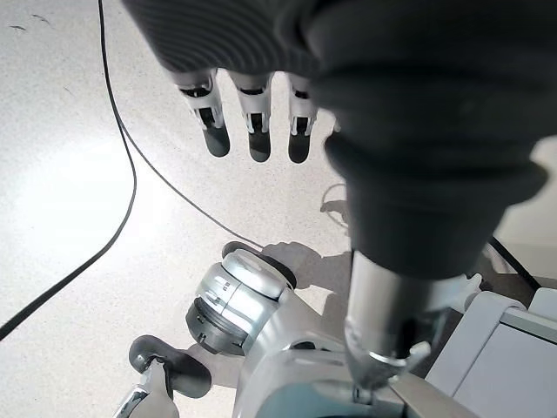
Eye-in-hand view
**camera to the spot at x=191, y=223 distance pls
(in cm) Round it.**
60cm

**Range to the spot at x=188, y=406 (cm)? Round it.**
59cm

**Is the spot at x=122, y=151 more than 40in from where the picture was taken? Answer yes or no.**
no

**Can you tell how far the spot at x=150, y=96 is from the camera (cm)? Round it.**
59cm

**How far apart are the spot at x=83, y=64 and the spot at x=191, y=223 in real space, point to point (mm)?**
399mm

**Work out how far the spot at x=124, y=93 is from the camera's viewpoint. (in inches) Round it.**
23in

